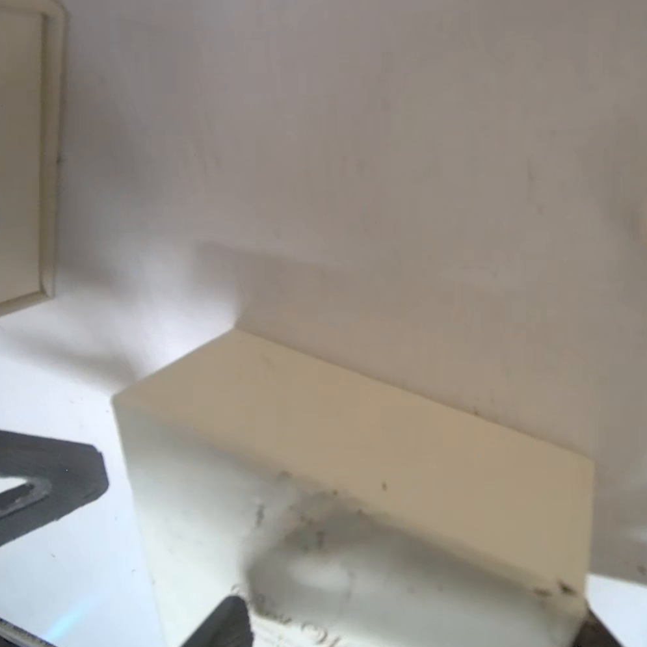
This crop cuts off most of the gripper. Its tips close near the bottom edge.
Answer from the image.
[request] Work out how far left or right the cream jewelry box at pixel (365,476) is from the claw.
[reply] 0.4 cm left
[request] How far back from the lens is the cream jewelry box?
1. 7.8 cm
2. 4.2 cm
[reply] 1. 7.8 cm
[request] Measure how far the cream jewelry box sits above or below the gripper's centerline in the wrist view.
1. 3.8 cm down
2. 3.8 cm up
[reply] 2. 3.8 cm up
